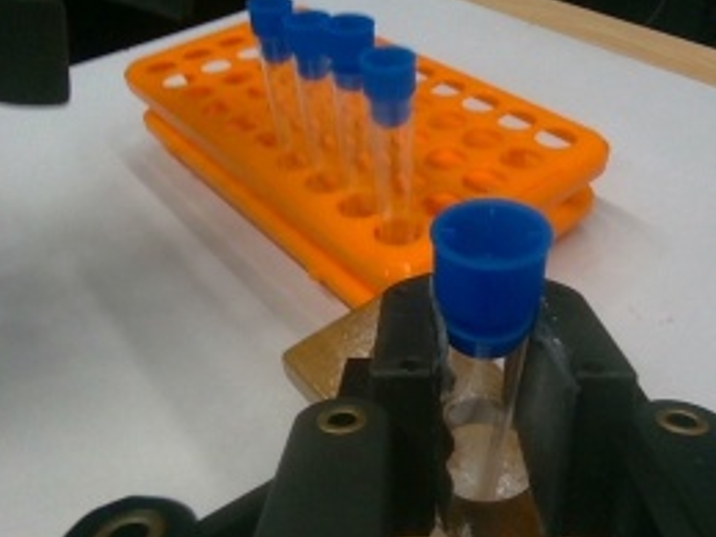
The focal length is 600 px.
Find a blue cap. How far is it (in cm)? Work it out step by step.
Position in the image: (488, 232)
Endpoints: (491, 199), (491, 356)
Size in the image = 356 - 199 = 157 px
True size ~ 2.0 cm
Distance from the camera = focal length * true size / size in the image = 600 * 2.0 / 157 = 7.6 cm
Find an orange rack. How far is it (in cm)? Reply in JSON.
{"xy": [497, 147], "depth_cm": 25.6}
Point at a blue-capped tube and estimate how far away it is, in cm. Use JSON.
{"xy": [386, 61], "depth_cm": 16.8}
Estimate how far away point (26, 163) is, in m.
0.35
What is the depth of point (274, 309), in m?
0.26
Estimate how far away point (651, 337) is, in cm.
24.0
